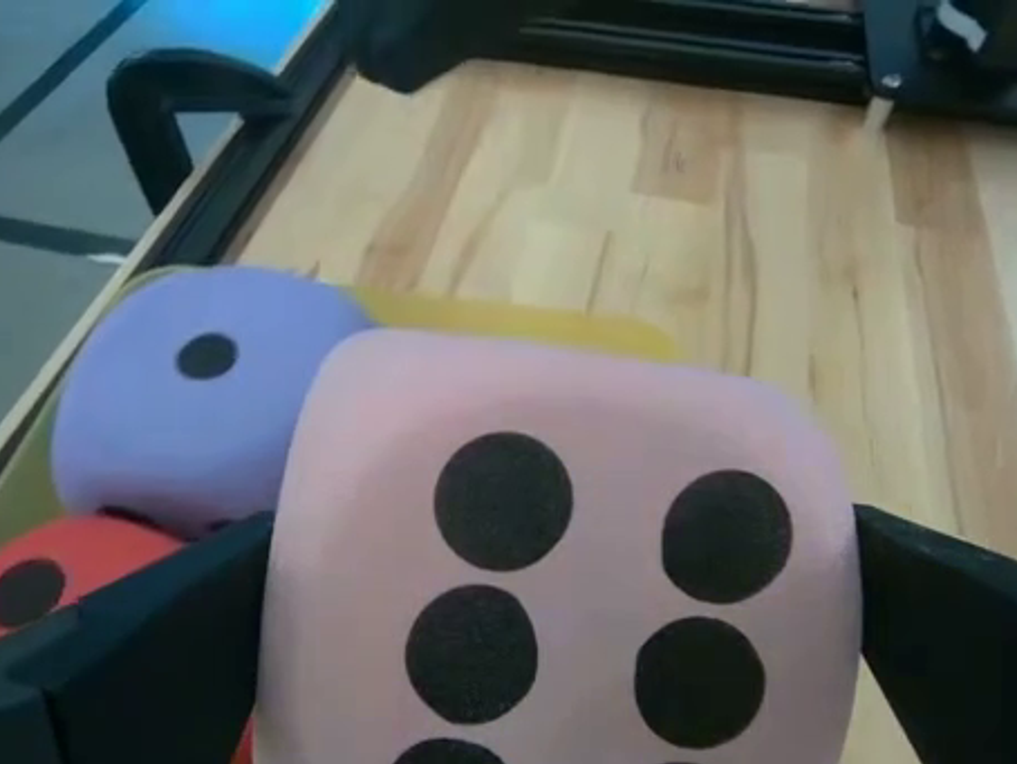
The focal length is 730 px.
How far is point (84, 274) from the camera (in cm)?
154.2
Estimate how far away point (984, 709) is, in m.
0.078
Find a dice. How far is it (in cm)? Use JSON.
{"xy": [79, 552], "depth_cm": 16.9}
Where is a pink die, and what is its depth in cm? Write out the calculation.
Location: (561, 619)
Edges: (269, 569), (856, 569)
Size in pixels = 856 - 269 = 587 px
Actual size ≈ 7.5 cm
Depth = focal length × actual size / size in pixels = 730 × 7.5 / 587 = 9.3 cm
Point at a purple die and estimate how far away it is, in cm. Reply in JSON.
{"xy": [202, 355], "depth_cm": 20.3}
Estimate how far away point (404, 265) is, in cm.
34.1
